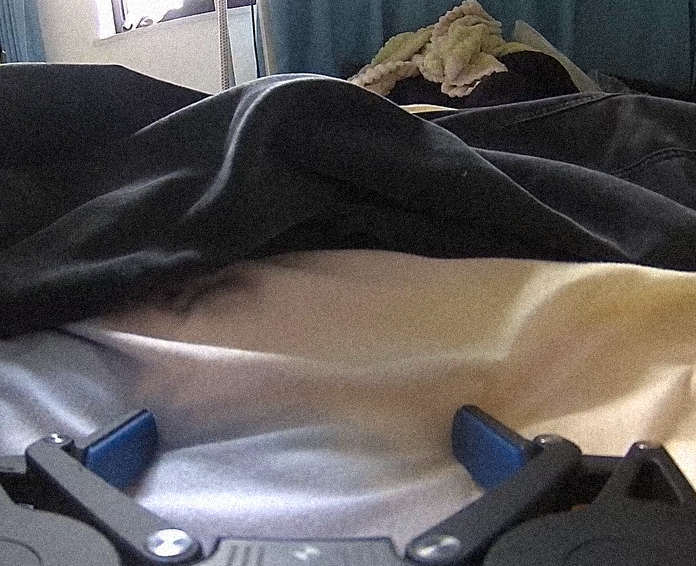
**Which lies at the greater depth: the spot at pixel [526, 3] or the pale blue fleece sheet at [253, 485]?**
The spot at pixel [526, 3]

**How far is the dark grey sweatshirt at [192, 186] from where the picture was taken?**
20.5 centimeters

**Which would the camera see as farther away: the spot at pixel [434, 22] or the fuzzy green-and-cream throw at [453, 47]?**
The spot at pixel [434, 22]

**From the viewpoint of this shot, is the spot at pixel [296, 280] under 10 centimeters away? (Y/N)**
N

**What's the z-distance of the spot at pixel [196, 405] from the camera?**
14.4 centimeters

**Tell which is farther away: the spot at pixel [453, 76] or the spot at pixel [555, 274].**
The spot at pixel [453, 76]

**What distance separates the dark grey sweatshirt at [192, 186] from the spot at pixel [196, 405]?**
10.9 centimeters

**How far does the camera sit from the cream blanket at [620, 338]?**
15.7 centimeters

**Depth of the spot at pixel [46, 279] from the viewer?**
16.8 centimeters

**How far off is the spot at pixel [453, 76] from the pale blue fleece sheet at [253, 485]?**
109.6 centimeters

